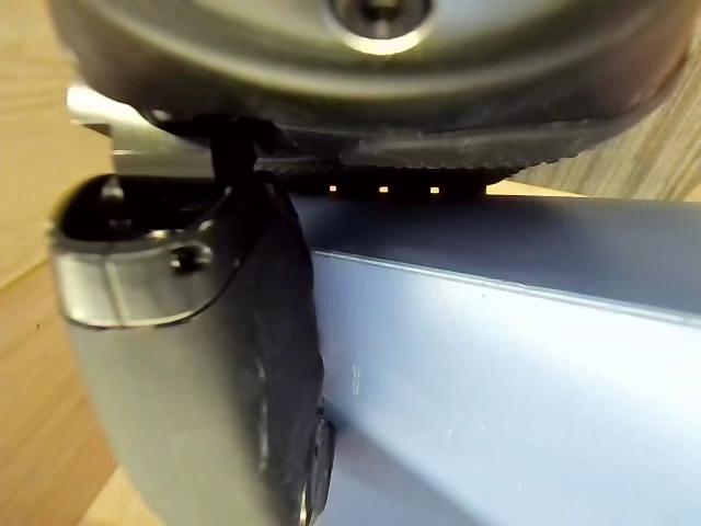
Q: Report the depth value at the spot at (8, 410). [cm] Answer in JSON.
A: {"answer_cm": 35.0}
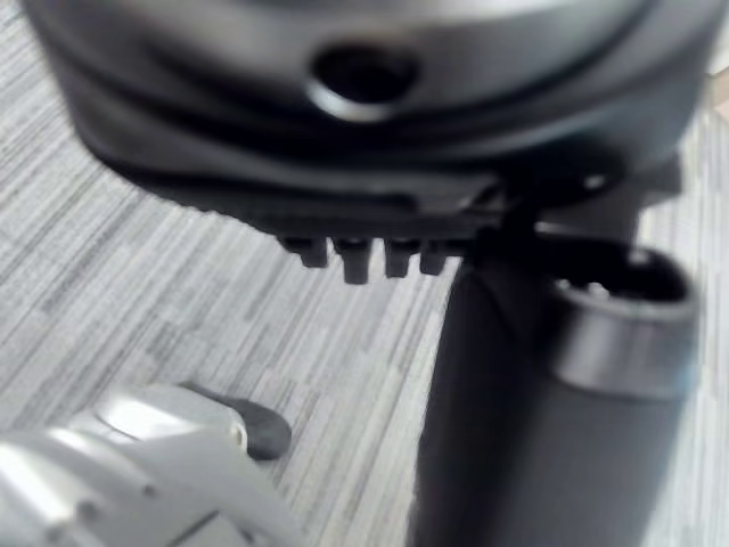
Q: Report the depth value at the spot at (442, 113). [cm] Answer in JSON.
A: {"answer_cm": 5.8}
